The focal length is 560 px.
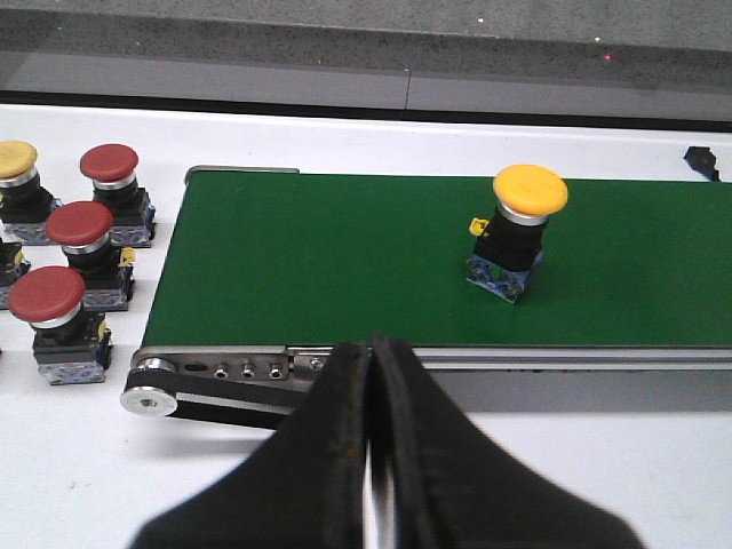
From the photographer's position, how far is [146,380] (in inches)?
10.93

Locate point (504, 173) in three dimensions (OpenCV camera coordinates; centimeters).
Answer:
(7.3, -4.0, 29.6)

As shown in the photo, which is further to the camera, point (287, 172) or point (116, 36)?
point (116, 36)

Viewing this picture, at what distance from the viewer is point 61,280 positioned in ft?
1.030

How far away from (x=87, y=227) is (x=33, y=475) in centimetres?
14.3

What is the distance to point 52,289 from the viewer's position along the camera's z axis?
0.309 metres

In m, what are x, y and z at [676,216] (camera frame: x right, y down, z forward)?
(0.217, -0.023, 0.396)

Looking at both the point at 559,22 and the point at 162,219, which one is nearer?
the point at 162,219

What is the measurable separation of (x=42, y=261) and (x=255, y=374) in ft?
0.732

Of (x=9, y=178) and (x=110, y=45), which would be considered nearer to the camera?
(x=9, y=178)

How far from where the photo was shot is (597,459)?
13.34 inches

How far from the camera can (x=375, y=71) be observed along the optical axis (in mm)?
546

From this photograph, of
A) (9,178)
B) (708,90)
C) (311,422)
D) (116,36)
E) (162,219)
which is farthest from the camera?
(708,90)

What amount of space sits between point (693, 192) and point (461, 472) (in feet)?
1.385

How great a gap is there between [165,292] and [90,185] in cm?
21.4

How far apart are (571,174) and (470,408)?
0.281 metres

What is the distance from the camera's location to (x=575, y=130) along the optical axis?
1.936 feet

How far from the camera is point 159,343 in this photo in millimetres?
296

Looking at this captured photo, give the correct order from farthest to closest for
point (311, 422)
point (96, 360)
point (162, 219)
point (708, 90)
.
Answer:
point (708, 90), point (162, 219), point (96, 360), point (311, 422)

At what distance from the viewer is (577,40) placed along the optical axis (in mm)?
523

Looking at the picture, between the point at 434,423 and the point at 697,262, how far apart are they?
13.71 inches

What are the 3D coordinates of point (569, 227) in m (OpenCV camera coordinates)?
(0.137, -0.015, 0.381)

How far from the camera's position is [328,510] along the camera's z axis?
60 millimetres
